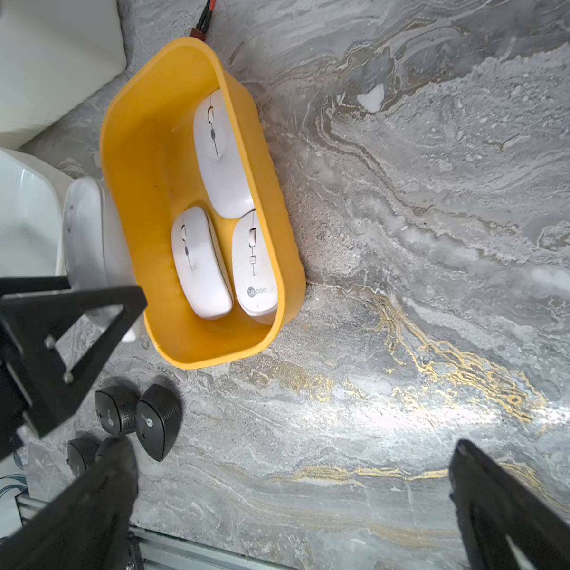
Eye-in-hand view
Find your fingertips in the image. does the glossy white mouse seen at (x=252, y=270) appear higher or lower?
Higher.

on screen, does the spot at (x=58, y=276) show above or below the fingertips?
Above.

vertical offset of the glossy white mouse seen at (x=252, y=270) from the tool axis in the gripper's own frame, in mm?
Down by 30 mm.

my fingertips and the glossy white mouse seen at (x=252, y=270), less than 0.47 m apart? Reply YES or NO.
YES.

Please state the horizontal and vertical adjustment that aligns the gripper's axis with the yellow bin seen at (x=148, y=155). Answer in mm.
Left by 166 mm, up by 45 mm.

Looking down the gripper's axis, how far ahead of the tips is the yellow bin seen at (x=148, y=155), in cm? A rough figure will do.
30 cm.

